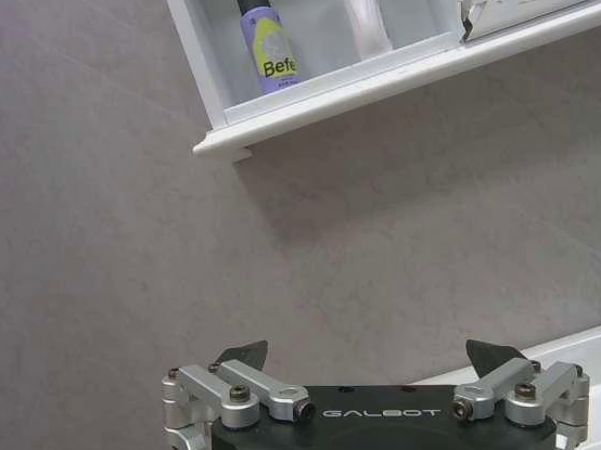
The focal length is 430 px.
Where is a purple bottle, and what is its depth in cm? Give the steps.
Position in the image: (260, 23)
Endpoints: (246, 42), (282, 29)
Size in the image = √((282 − 246)² + (42 − 29)²) = 38 px
Real size ≈ 3.0 cm
Distance = focal length × real size ÷ size in the image = 430 × 3.0 ÷ 38 = 33.9 cm
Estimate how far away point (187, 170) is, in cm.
40.6
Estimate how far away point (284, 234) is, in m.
0.416
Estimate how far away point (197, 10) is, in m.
0.351
